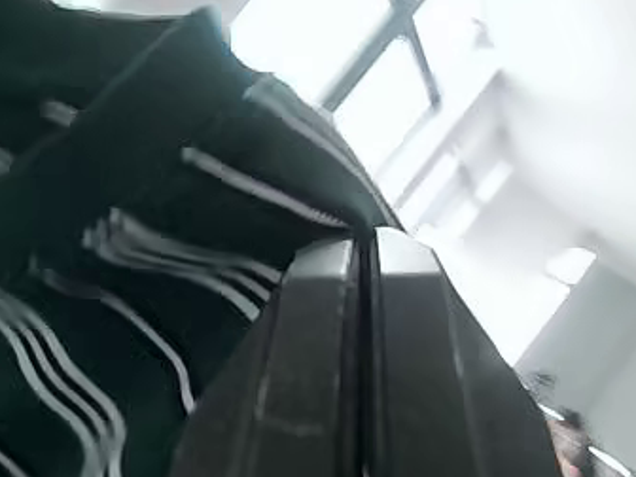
**Question:** depth from camera for the spot at (222, 114)
No need to be exact. Spell it out.
**Answer:** Eleven centimetres.

**Question:** depth from camera for the spot at (99, 127)
No need to be exact. Spell it out.
**Answer:** Twelve centimetres.

**Question:** depth from camera for the spot at (0, 347)
No need to be exact. Spell it out.
**Answer:** Thirteen centimetres.

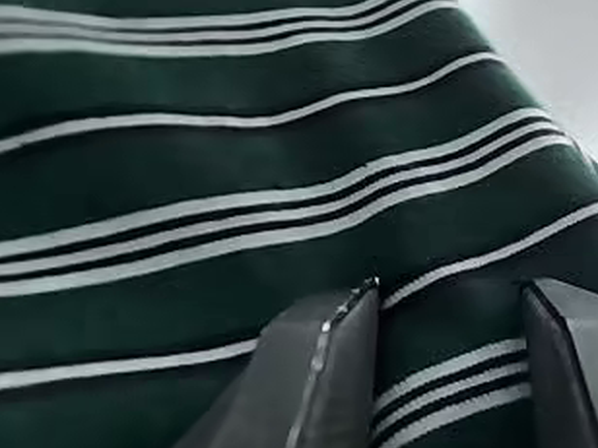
**Question:** depth from camera for the spot at (319, 51)
No need to be exact. Spell it out.
**Answer:** Thirteen centimetres.

**Question:** depth from camera for the spot at (449, 443)
No need to be exact. Spell it out.
**Answer:** Eight centimetres.

**Question:** depth from camera for the spot at (164, 377)
No need to be exact. Spell it out.
**Answer:** Nine centimetres.

